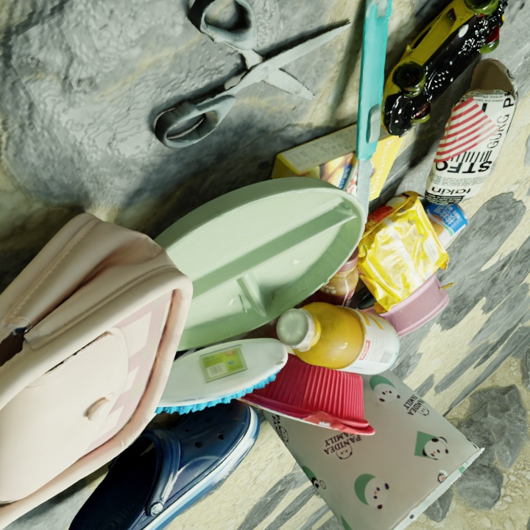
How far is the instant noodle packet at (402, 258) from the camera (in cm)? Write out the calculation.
Edges: (375, 210), (417, 289)
Actual span ≈ 10.4 cm
Apparent span = sqrt((417 - 375)^2 + (289 - 210)^2) = 89 px
Focal length ≈ 680 px
Distance = focal length * actual span / apparent span = 680 * 10.4 / 89 = 79.5 cm
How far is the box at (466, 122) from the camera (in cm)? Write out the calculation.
Edges: (499, 60), (439, 204)
Actual span ≈ 16.4 cm
Apparent span = sqrt((499 - 439)^2 + (204 - 60)^2) = 156 px
Distance = focal length * actual span / apparent span = 680 * 16.4 / 156 = 71.5 cm
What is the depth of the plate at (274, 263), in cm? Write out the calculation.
Edges: (178, 349), (355, 198)
Actual span ≈ 20.0 cm
Apparent span = sqrt((355 - 178)^2 + (349 - 198)^2) = 233 px
Distance = focal length * actual span / apparent span = 680 * 20.0 / 233 = 58.4 cm
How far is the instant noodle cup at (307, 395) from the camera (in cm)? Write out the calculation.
Edges: (246, 394), (374, 432)
Actual span ≈ 15.9 cm
Apparent span = sqrt((374 - 246)^2 + (432 - 394)^2) = 134 px
Distance = focal length * actual span / apparent span = 680 * 15.9 / 134 = 80.7 cm
